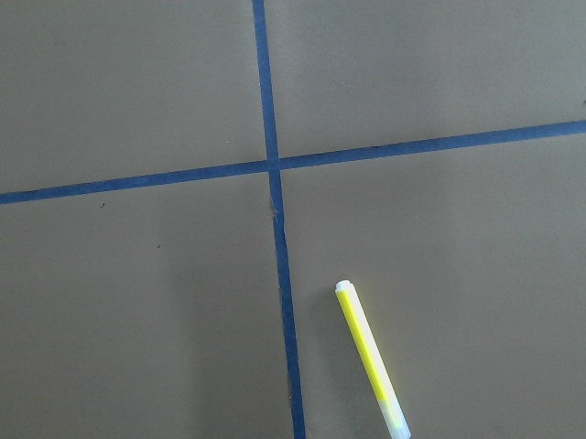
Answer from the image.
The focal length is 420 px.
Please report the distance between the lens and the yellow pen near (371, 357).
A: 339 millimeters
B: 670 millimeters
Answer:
A
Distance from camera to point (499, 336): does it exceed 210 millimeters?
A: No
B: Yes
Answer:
B
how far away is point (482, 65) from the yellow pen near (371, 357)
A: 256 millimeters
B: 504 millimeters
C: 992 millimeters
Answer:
A
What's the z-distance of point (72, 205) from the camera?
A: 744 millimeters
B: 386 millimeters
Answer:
B
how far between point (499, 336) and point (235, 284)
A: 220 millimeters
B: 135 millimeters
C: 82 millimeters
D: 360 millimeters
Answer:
A
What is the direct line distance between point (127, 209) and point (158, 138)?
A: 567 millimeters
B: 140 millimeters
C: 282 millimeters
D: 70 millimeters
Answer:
D
